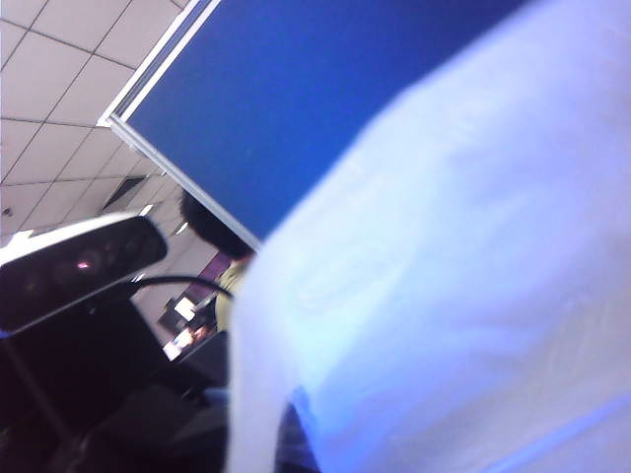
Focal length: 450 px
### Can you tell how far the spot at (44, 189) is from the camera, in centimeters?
Roughly 359.2 centimeters.

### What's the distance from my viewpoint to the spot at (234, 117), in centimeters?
The camera is 43.5 centimeters from the spot at (234, 117).

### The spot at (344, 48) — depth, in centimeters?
It's about 41.6 centimeters away.

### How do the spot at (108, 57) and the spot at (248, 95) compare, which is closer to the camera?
Looks like the spot at (248, 95).

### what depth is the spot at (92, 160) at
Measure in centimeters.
I'd estimate 383.2 centimeters.

